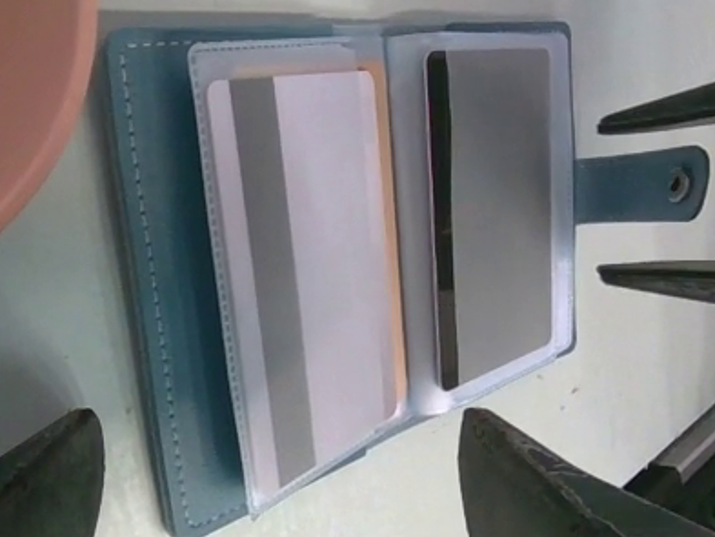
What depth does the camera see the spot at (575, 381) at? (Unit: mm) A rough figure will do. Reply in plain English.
The distance between the lens and the spot at (575, 381) is 282 mm.
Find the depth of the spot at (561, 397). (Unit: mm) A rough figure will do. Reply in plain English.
Seen from the camera, the spot at (561, 397) lies at a depth of 275 mm.
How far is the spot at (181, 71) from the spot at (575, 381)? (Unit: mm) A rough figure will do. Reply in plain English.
distance from the spot at (181, 71) to the spot at (575, 381) is roughly 190 mm
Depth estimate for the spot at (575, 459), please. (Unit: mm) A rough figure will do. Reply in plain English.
From where the picture was taken, the spot at (575, 459) is about 288 mm away.
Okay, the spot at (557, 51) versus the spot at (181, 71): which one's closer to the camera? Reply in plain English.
Between the spot at (557, 51) and the spot at (181, 71), the one more in the foreground is the spot at (181, 71).
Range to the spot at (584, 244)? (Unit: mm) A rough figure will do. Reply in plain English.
The depth of the spot at (584, 244) is 278 mm.
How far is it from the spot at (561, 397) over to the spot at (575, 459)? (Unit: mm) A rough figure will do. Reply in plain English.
Measured point to point, the spot at (561, 397) and the spot at (575, 459) are 30 mm apart.
